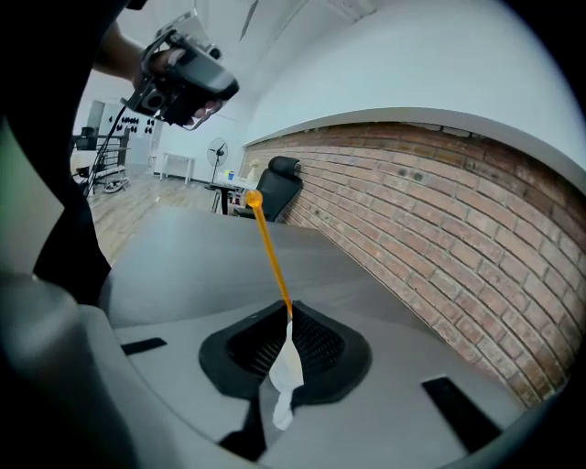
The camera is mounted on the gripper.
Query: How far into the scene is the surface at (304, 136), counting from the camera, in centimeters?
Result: 111.9cm
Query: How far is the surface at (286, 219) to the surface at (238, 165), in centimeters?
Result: 351.5cm
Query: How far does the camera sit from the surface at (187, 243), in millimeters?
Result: 315mm
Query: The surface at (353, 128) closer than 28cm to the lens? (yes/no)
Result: no
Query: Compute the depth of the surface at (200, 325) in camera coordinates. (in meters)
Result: 0.166m
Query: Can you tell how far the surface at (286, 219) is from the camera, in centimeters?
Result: 118.9cm
